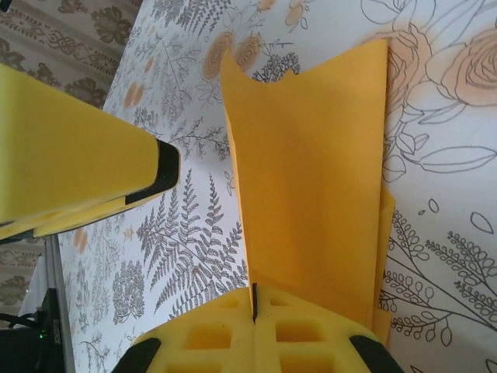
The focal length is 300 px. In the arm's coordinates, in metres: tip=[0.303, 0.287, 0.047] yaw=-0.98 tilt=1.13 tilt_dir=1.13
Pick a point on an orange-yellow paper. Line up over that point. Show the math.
Orange-yellow paper: at (306, 131)
Spot straight below the gripper: (308, 305)
Offset right in the picture ≈ 0.008 m
Offset up in the picture ≈ 0.072 m
Picture right, in the arm's axes = (cos(yaw), sin(yaw)) = (cos(-0.98), sin(-0.98)) = (0.557, -0.830)
Picture up, in the arm's axes = (-sin(yaw), cos(yaw)) = (0.830, 0.557)
Move = offset right * picture right + offset up * picture up = 0.008 * (0.557, -0.830) + 0.072 * (0.830, 0.557) = (0.064, 0.033) m
Goal = tip + move = (0.303, 0.287) + (0.064, 0.033) = (0.367, 0.320) m
Distance to move = sqrt(0.064^2 + 0.033^2) = 0.072 m
Lined up before the move (within 0.02 m)? 0.072 >= 0.02, so no
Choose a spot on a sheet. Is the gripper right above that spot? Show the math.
Sheet: at (142, 266)
Spot straight below the gripper: (308, 305)
Offset right in the picture ≈ -0.165 m
Offset up in the picture ≈ 0.041 m
Picture right, in the arm's axes = (cos(yaw), sin(yaw)) = (cos(-0.98), sin(-0.98)) = (0.557, -0.830)
Picture up, in the arm's axes = (-sin(yaw), cos(yaw)) = (0.830, 0.557)
Move = offset right * picture right + offset up * picture up = -0.165 * (0.557, -0.830) + 0.041 * (0.830, 0.557) = (-0.058, 0.160) m
Goal = tip + move = (0.303, 0.287) + (-0.058, 0.160) = (0.245, 0.447) m
Distance to move = sqrt((-0.058)^2 + 0.160^2) = 0.170 m
Lined up (within 0.02 m)? 0.170 >= 0.02, so no
